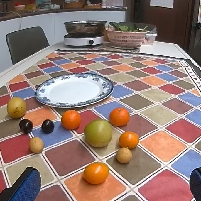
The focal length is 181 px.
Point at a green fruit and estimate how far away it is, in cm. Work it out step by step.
Location: (98, 133)
Opposite edges: (84, 136), (112, 130)
Size in the image = sqrt((112 - 84)^2 + (136 - 130)^2) = 29 px
Physical size: about 4.7 cm
Distance from the camera = focal length * physical size / size in the image = 181 * 4.7 / 29 = 29.3 cm
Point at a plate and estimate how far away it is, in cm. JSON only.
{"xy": [73, 90], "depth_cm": 49.7}
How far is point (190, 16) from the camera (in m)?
2.107
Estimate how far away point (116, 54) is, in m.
0.849
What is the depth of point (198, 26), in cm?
198.5
